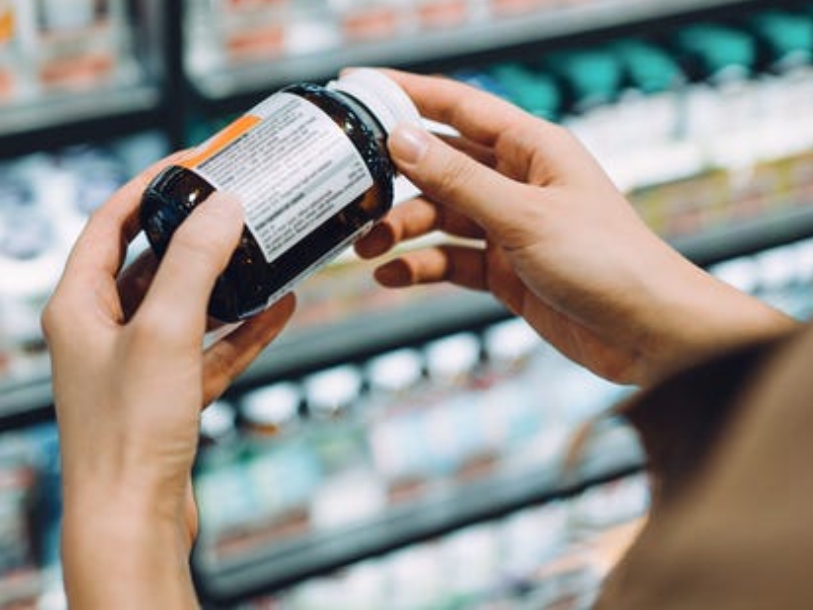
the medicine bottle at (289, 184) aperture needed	6.8 centimetres
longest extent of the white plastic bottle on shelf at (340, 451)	10.1 centimetres
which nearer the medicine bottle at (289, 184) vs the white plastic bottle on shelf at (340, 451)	The medicine bottle
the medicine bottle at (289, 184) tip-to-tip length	12.2 centimetres
